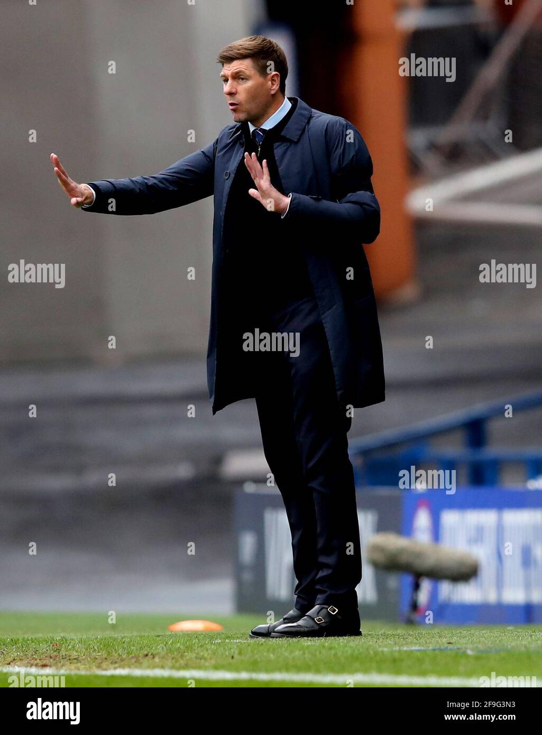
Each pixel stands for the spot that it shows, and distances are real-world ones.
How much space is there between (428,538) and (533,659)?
25.1 ft

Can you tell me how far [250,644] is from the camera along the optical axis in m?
5.25

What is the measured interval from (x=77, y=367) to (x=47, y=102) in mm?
4788

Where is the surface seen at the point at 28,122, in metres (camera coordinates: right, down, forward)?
(-4.32, -4.37, 25.84)

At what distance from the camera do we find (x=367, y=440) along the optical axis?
14.4 m

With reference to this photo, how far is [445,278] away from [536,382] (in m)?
7.42

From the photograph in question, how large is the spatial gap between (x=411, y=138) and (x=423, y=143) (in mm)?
308

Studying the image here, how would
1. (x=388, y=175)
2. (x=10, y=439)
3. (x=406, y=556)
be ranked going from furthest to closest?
(x=388, y=175) > (x=10, y=439) > (x=406, y=556)

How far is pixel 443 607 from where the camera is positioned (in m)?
12.2

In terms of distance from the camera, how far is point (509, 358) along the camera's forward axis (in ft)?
84.8

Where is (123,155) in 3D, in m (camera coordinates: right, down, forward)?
(-2.60, -3.73, 25.52)

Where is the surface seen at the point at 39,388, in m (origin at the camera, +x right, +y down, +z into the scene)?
(-4.05, 0.38, 25.42)

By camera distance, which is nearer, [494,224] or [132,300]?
[132,300]

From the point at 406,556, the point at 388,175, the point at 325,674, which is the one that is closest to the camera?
the point at 325,674

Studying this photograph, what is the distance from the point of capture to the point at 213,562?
18.7m

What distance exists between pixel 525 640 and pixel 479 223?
27.8m

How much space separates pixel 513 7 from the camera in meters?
37.0

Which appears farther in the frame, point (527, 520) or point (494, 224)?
point (494, 224)

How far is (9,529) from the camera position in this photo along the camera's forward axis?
20.1 metres

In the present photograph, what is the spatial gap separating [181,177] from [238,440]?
1762 centimetres

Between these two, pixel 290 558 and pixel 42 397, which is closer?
pixel 290 558

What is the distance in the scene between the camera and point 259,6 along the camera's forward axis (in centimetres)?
2814

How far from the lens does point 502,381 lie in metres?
24.2
